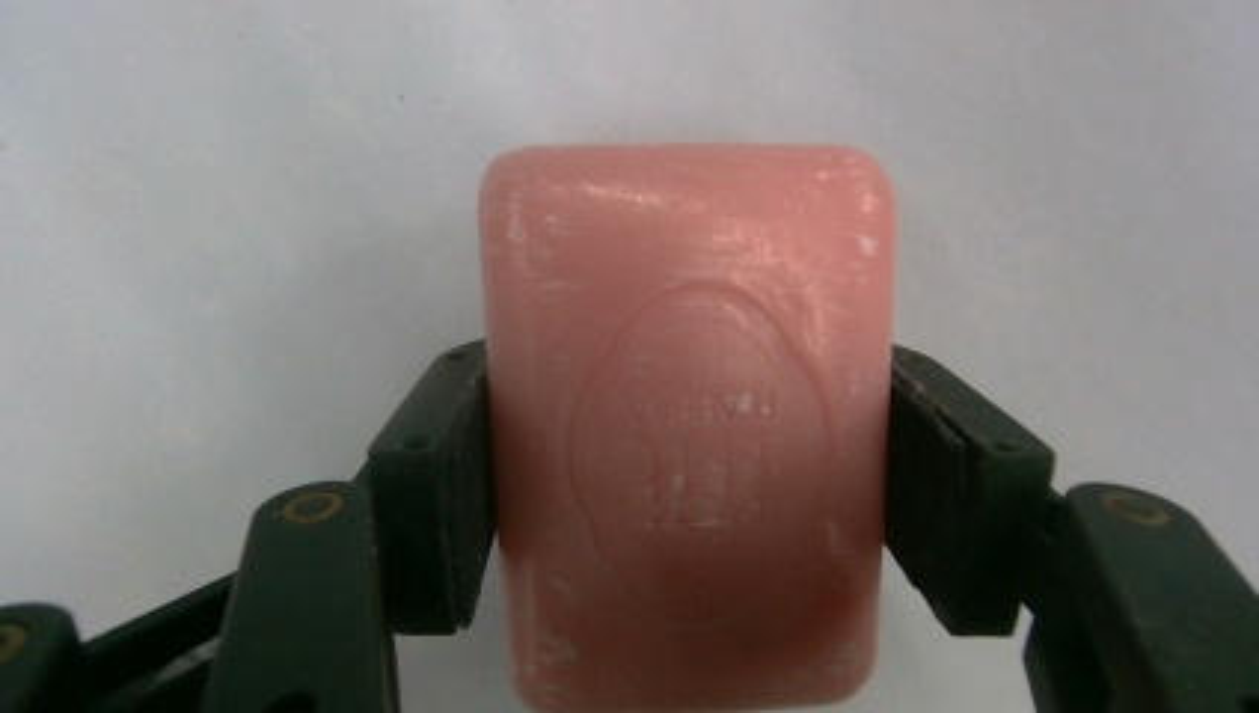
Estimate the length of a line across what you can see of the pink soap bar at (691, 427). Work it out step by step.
Physical size ≈ 5.0 cm
Edges: (494, 427), (883, 427)
Size in the image = 883 - 494 = 389 px
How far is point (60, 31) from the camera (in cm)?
10.2
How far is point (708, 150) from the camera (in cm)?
7.8
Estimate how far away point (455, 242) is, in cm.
10.9
